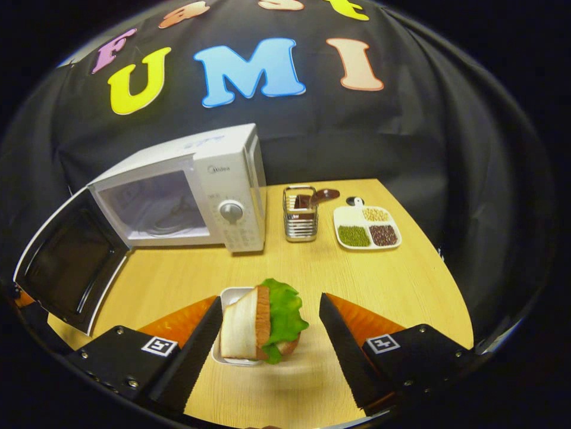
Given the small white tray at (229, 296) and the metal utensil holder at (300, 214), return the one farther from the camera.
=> the metal utensil holder
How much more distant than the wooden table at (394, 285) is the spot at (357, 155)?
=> 0.310 metres
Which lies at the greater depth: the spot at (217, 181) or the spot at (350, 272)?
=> the spot at (350, 272)
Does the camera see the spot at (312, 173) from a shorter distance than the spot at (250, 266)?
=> no
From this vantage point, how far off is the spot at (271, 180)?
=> 0.646 metres
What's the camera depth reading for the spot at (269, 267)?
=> 0.371 metres
